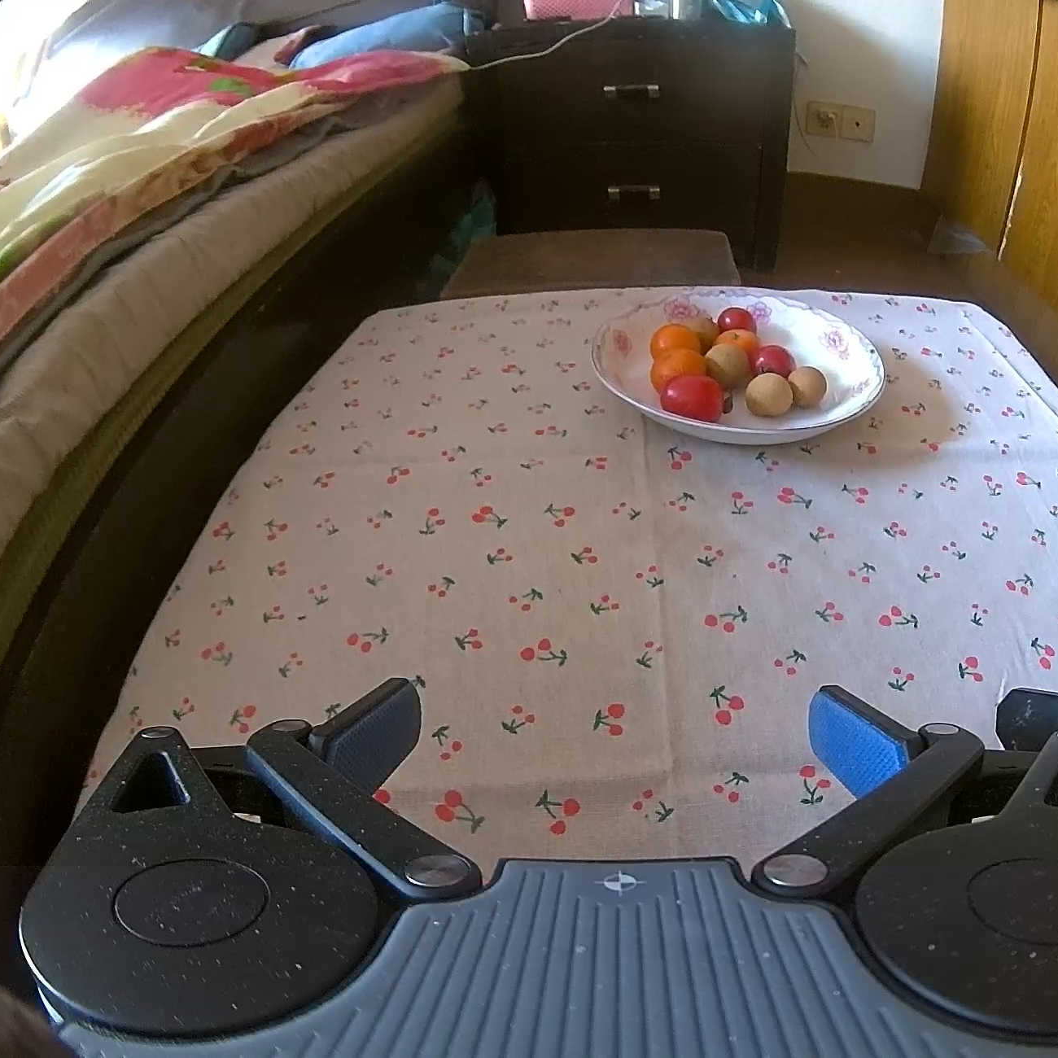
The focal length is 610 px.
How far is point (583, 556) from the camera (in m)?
0.290
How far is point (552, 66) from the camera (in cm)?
77.6
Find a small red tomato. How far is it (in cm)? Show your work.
Pixel: (691, 395)
Edges: (660, 398), (722, 398)
Size in pixels = 722 - 660 = 62 px
True size ≈ 3.4 cm
Distance from the camera = focal length · true size / size in pixels = 610 · 3.4 / 62 = 33.5 cm
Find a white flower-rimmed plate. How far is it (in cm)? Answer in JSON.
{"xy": [826, 343], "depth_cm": 39.0}
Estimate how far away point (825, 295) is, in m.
0.469
